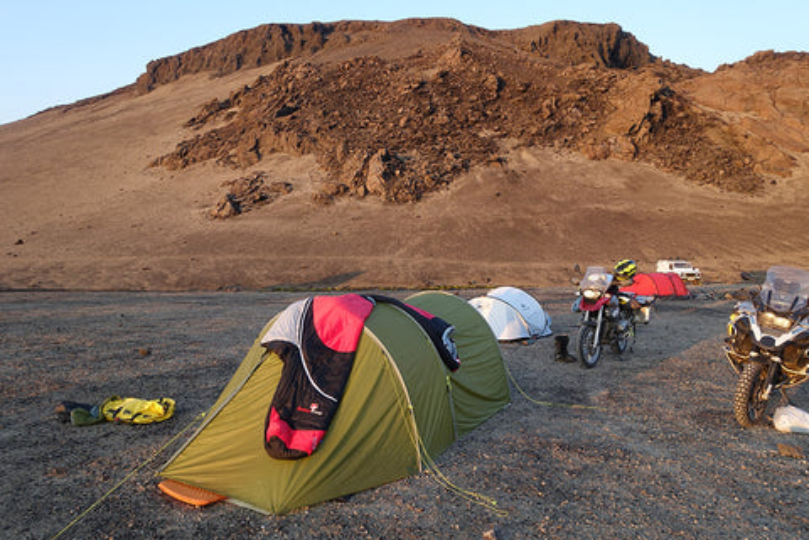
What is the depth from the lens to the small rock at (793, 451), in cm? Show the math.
Edge pixels: (777, 448), (804, 453)
Real size across the view ≈ 33.1 cm
Apparent size = sqrt((804 - 777)^2 + (453 - 448)^2) = 27 px
Focal length ≈ 550 px
Distance from the camera = focal length * real size / apparent size = 550 * 33.1 / 27 = 674.3 cm
